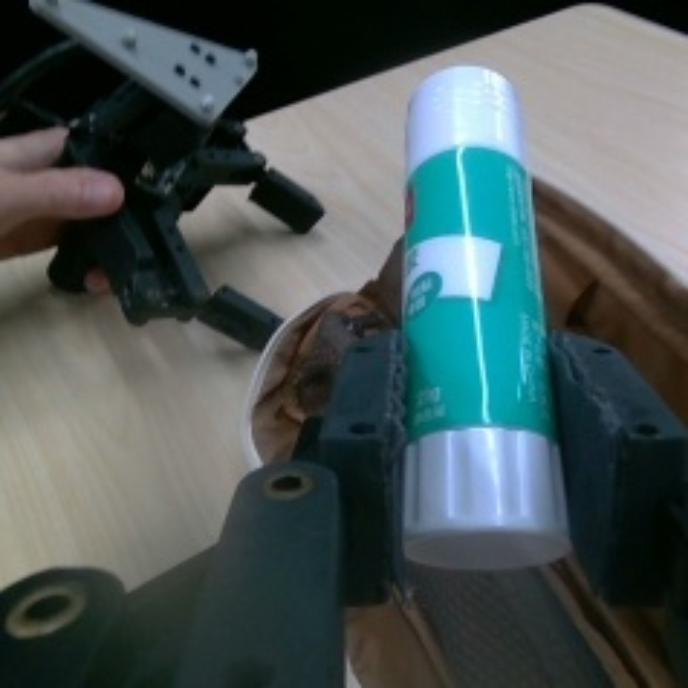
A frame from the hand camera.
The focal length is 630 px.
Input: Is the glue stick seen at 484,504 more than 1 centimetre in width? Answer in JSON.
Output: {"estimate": true}
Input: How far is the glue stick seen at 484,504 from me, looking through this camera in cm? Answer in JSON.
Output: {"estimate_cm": 8.1}
